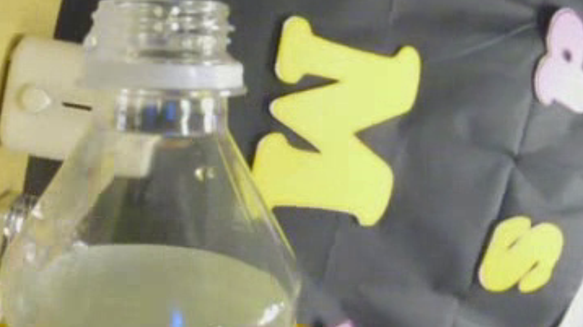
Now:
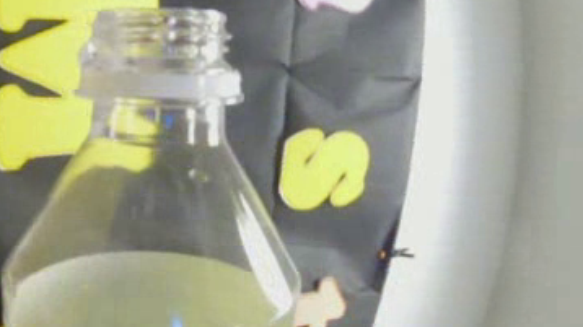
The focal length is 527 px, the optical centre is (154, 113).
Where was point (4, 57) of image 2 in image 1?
[277, 107]
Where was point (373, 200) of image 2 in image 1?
[553, 290]
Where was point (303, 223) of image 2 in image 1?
[489, 305]
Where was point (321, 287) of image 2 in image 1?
out of view
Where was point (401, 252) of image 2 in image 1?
out of view
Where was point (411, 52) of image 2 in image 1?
out of view
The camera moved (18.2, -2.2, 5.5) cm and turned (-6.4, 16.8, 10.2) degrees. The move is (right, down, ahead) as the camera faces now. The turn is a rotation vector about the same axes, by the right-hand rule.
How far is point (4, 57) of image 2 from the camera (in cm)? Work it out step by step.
Match in image 1: (277, 107)
Lens distortion: too large to triangulate
Estimated depth ~ 78.7 cm
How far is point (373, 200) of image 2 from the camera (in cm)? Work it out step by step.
Match in image 1: (553, 290)
Lens distortion: too large to triangulate
Estimated depth ~ 116.3 cm
